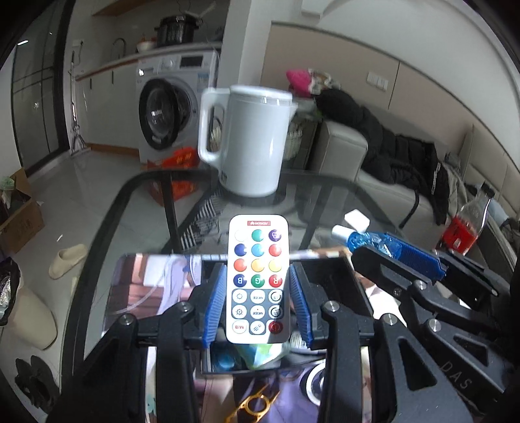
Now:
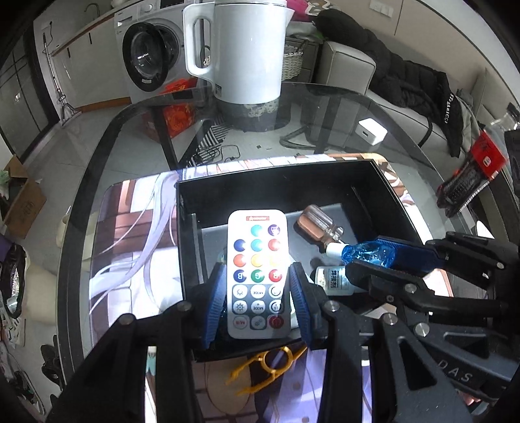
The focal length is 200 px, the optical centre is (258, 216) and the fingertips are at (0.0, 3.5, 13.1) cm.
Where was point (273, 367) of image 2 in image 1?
[255, 410]
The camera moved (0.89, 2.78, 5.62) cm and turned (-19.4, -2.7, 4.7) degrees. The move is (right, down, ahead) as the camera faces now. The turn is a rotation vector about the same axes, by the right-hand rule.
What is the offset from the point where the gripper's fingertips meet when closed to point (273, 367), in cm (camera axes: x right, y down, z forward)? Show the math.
In image 1: (255, 410)
Lens distortion: too large to triangulate
Depth by eye ≈ 13.2 cm
Right of the camera ≈ 1.2 cm
Down from the camera ≈ 12.6 cm
From the fingertips = (right, down, depth) − fingertips = (1.2, 12.6, 13.2) − (0.0, 3.5, 13.1) = (1.2, 9.1, 0.1) cm
Is that point where the fingertips would close? no
